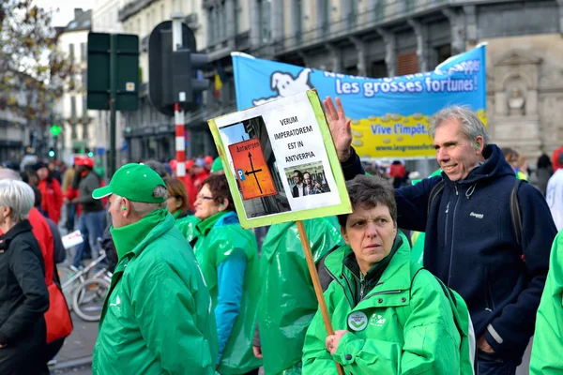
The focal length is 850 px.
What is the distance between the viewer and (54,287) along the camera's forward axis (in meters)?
5.72

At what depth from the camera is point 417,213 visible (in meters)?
4.39

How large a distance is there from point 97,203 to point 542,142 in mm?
15454

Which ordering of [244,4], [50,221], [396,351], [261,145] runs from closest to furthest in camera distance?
[396,351]
[261,145]
[50,221]
[244,4]

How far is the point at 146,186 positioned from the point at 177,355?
0.82 m

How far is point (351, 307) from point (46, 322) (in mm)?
2978

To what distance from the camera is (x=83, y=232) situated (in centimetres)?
1444

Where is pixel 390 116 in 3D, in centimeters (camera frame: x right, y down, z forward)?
(131, -85, 1019)

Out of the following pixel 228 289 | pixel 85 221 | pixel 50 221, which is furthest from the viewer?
pixel 85 221

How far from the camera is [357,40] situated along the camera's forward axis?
3131cm

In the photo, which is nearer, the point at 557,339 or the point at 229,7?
the point at 557,339

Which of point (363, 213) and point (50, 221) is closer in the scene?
point (363, 213)

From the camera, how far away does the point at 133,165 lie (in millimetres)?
4000

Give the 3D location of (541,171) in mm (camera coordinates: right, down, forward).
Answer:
(4815, -304, 15719)

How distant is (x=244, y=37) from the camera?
41531 millimetres

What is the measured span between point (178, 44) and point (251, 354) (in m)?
5.30

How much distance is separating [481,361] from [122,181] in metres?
1.82

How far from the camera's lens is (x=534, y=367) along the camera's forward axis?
293cm

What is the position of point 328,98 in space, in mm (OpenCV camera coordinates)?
(225, -421, 4039)

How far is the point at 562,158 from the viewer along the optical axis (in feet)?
30.4

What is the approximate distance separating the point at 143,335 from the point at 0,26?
55.9ft

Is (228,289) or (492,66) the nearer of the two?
(228,289)

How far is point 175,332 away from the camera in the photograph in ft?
11.5
